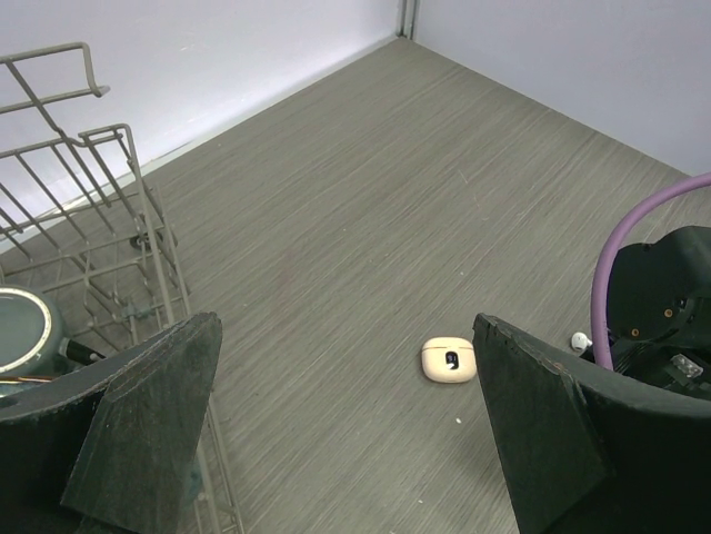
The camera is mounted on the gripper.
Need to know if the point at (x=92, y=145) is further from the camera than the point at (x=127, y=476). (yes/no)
Yes.

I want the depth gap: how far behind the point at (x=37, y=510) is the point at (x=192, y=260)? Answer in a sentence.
Relative to the camera, the point at (x=192, y=260) is deeper than the point at (x=37, y=510) by 44.9 centimeters.

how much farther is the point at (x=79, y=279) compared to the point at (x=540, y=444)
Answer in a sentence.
The distance from the camera to the point at (x=79, y=279) minus the distance to the point at (x=540, y=444) comes out to 38.5 centimeters.

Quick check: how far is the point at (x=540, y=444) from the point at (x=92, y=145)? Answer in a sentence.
From the point at (x=540, y=444) to the point at (x=92, y=145) it is 44.0 centimeters.

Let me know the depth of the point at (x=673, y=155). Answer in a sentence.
Along the camera's viewing axis, the point at (x=673, y=155) is 64.7 centimeters out.

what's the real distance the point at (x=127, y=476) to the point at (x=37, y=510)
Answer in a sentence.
The straight-line distance between the point at (x=127, y=476) and the point at (x=37, y=510) is 2.3 centimeters.

